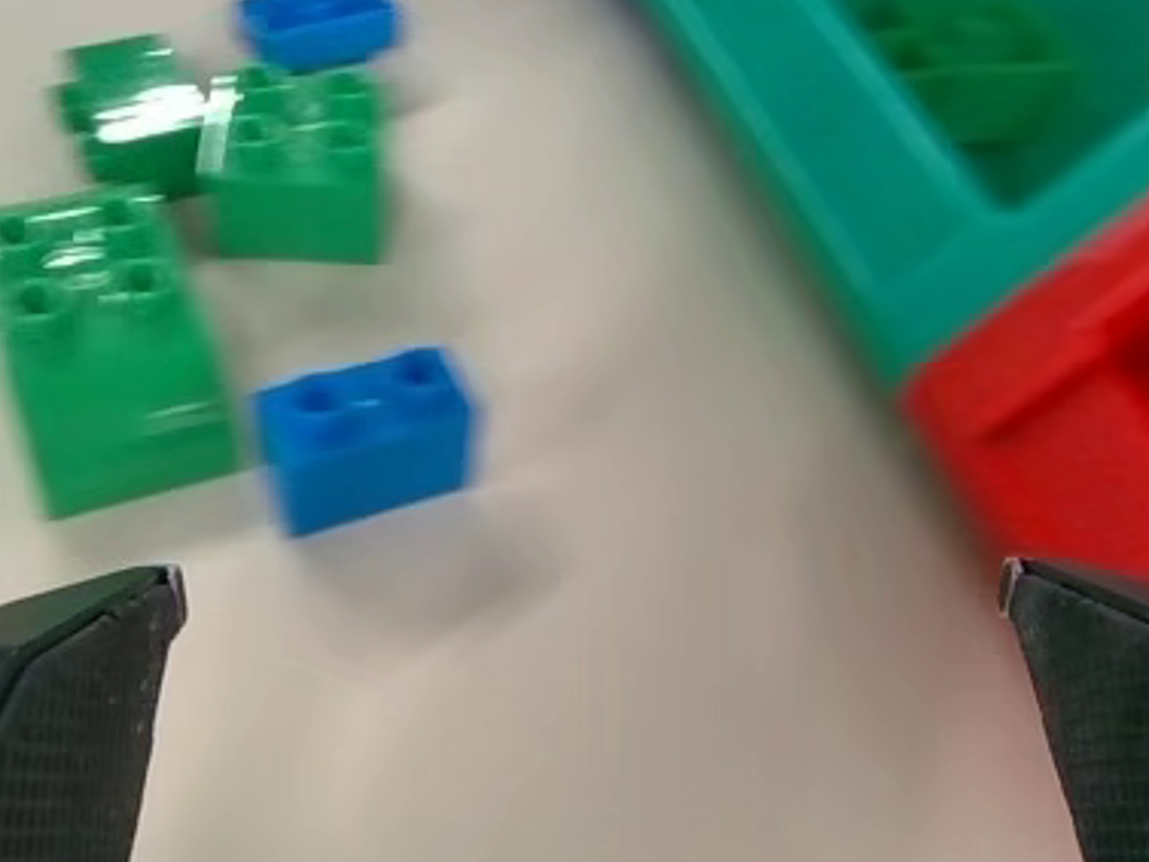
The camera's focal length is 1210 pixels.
1. Teleop here, how wide is the small blue block at pixel (367, 440) so I can set the jaws (inches)? Tell me briefly.
My estimate is 1.3 inches.
2. check: width of the green block at pixel (105, 339) < 0.74 inches? (yes/no)
no
3. For this image, determine the depth of the small blue block at pixel (367, 440). Measure in inches. Tell me briefly.
The small blue block at pixel (367, 440) sits about 7.3 inches away.
